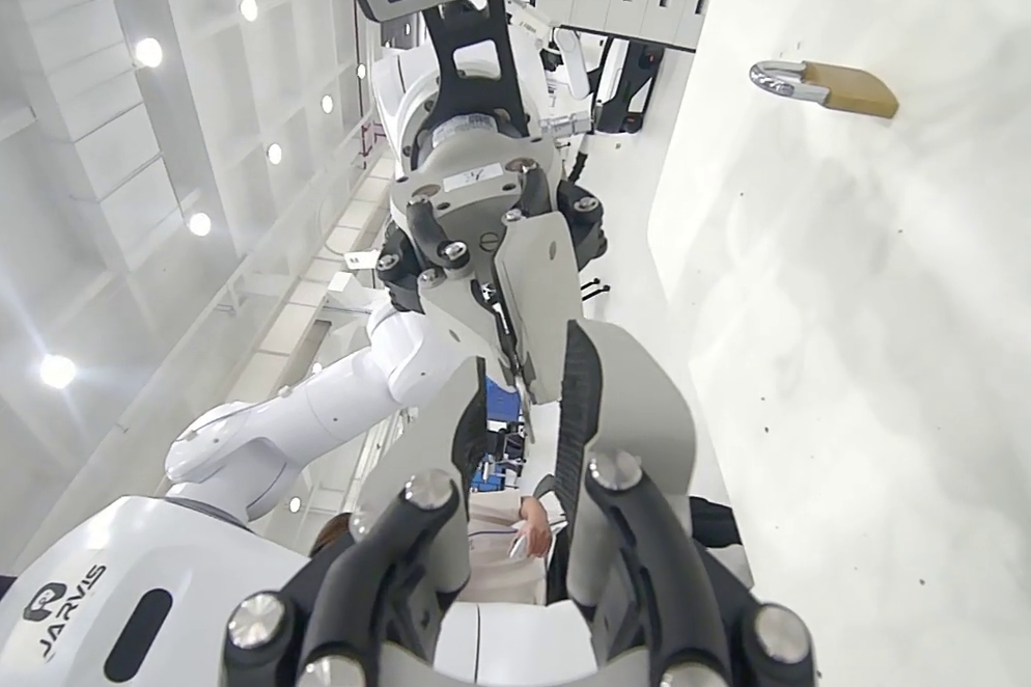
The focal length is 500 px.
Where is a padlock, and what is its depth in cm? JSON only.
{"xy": [825, 88], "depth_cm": 22.1}
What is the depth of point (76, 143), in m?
2.981
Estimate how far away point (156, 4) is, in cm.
322.7
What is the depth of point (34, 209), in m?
2.804
